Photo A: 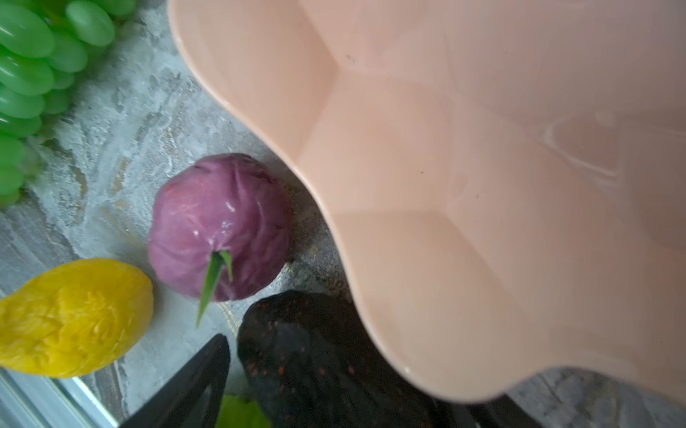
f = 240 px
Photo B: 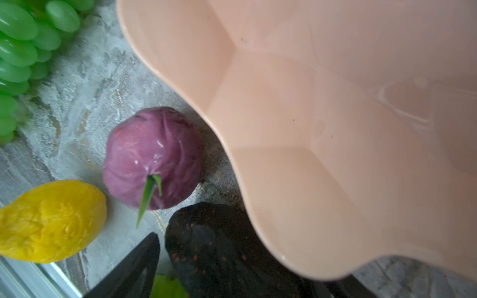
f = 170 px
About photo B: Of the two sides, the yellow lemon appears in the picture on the left.
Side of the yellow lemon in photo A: left.
